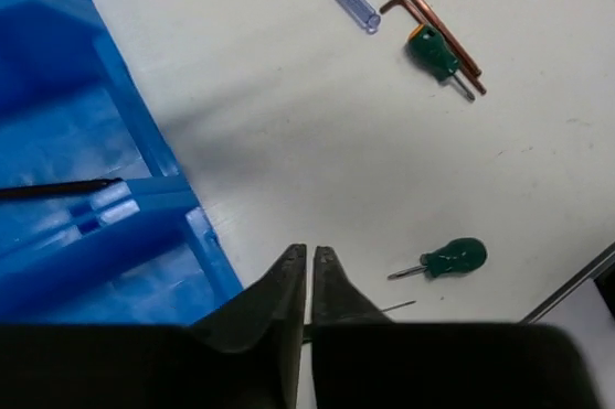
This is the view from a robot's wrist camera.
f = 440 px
In this photo, the way the green-handled screwdriver at column 463, row 255 must go, left or right, to reach the blue-handled screwdriver at column 362, row 12 is left.
For the blue-handled screwdriver at column 362, row 12 versus the green-handled screwdriver at column 463, row 255 in the camera frame, the vertical direction is up.
